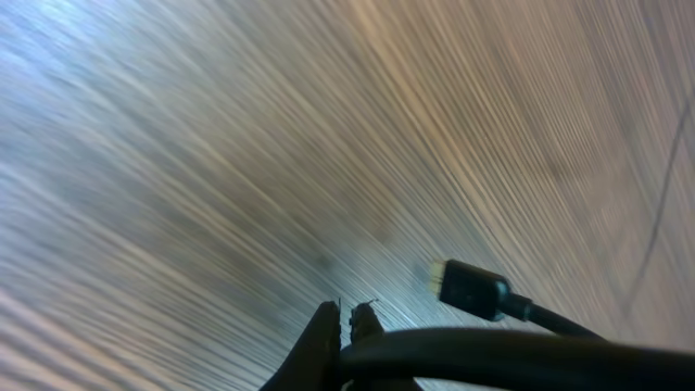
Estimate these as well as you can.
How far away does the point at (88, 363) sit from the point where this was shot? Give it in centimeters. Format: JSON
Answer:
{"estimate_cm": 10.4}
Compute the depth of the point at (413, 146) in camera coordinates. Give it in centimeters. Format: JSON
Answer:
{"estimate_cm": 13.6}
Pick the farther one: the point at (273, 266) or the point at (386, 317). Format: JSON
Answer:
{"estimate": "point at (386, 317)"}
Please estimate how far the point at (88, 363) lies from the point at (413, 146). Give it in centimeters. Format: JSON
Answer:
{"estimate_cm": 12.8}
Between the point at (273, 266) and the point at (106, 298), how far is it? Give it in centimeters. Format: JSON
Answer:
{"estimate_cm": 4.9}
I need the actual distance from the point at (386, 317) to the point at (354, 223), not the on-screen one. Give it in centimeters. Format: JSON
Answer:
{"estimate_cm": 4.5}
